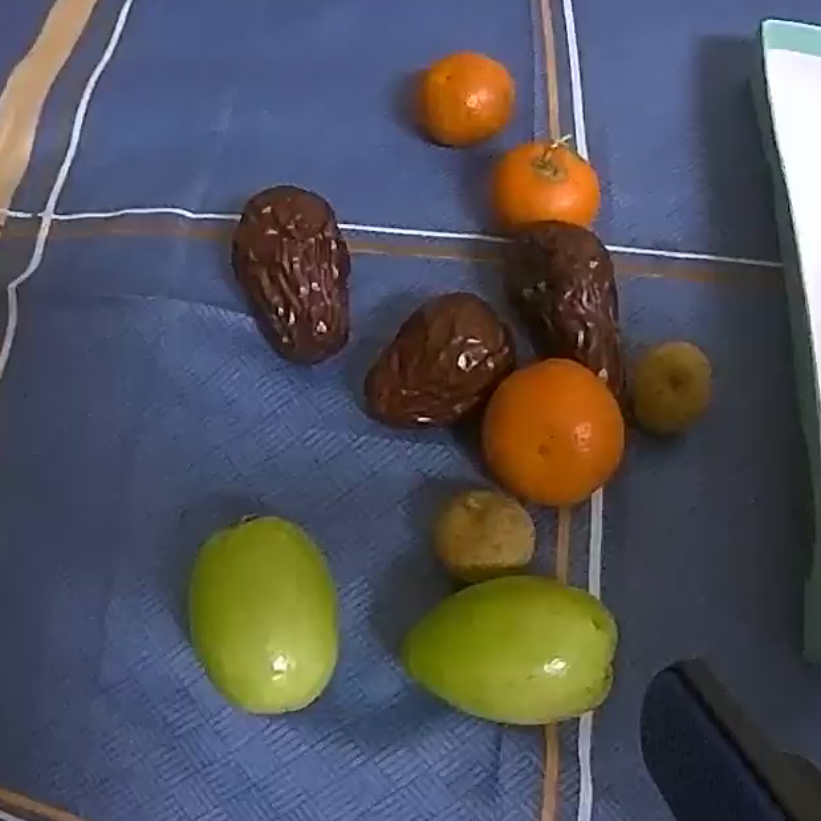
Sweeping your eyes across this photo in one direction, from which side, left or right, should you start so that the rounder green fruit at (264, 626) is seen before the small tan fruit at (484, 531)? Left.
Looking at a see-through print of this image from behind, is the dark wrinkled fruit at (285, 244) to the right or left of the small tan fruit at (484, 531)? Right.
If the dark wrinkled fruit at (285, 244) were pushed a little toward the left edge of the frame, would it get farther from the centre? Yes.
A puck slides from the rounder green fruit at (264, 626) horizontally toward the left border of the image. Will it go over the image's central vertical line? No.
A horizontal line sweeps up the photo from the bottom edge. Which of the dark wrinkled fruit at (285, 244) or the small tan fruit at (484, 531) does it touch first? The small tan fruit.
